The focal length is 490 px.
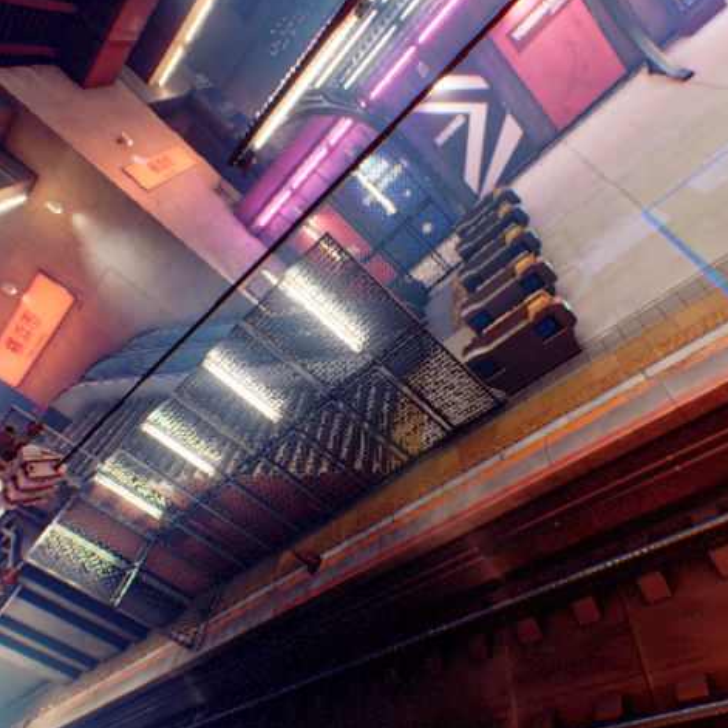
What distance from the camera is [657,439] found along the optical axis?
7.29 meters

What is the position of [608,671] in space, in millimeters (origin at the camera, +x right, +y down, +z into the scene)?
(3248, 4102, 6347)

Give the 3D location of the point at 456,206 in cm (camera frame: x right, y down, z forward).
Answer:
(345, -579, 1861)

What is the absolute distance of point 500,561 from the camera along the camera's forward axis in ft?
28.7

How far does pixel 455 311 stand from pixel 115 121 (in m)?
15.3

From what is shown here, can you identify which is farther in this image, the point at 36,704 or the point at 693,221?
the point at 36,704

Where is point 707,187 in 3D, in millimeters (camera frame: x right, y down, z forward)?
(6748, -3432, 9819)

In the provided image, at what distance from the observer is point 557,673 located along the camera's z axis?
683 cm

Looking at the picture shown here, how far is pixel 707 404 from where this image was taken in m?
6.81

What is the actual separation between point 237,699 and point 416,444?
807cm

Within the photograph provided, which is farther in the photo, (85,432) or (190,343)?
(190,343)

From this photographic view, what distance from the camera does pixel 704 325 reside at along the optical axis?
296 inches

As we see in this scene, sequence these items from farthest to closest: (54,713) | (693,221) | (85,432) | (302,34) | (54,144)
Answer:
(302,34) → (54,713) → (54,144) → (85,432) → (693,221)

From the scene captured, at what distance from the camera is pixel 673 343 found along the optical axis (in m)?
7.71

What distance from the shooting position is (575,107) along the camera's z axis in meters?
18.0

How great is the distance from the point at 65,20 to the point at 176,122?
9.06 meters

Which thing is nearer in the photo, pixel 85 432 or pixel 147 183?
pixel 85 432

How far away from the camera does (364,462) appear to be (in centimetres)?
1122

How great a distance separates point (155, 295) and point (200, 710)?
1431 cm

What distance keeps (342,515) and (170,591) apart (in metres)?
5.76

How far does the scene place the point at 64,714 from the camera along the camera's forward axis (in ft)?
57.4

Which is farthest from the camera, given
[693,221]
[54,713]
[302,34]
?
[302,34]

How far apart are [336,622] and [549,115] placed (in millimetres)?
18087
